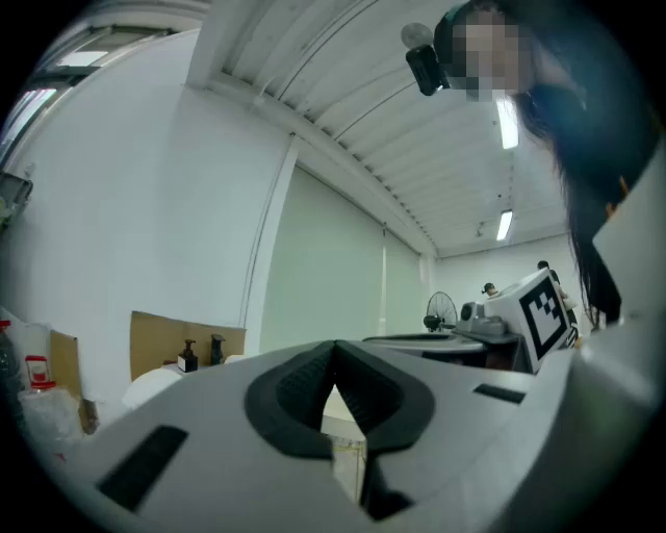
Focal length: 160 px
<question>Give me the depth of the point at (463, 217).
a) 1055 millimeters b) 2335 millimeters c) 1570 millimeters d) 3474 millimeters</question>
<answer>b</answer>
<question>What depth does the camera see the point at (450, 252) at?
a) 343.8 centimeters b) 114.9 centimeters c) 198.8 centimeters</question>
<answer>a</answer>
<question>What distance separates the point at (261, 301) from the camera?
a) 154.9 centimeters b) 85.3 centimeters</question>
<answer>b</answer>
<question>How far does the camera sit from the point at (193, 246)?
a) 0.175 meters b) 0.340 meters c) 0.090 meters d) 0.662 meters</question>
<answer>d</answer>
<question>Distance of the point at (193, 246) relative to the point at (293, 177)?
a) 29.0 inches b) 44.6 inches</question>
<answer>b</answer>
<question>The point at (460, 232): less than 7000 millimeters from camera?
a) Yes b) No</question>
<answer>a</answer>
